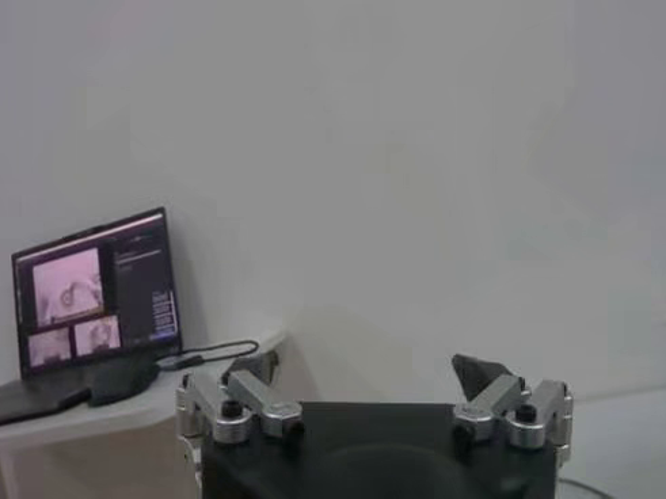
Give the pixel coordinates of the laptop. Answer: x=96, y=301
In the actual world, the point at x=434, y=360 is how far from the point at x=360, y=160? Answer: 35 cm
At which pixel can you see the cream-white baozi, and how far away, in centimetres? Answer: The camera can't see the cream-white baozi from here.
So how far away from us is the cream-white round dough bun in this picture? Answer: I don't see the cream-white round dough bun anywhere in the frame.
checking depth order, the point at x=281, y=80 or the point at x=45, y=86 nearer the camera? Answer: the point at x=281, y=80
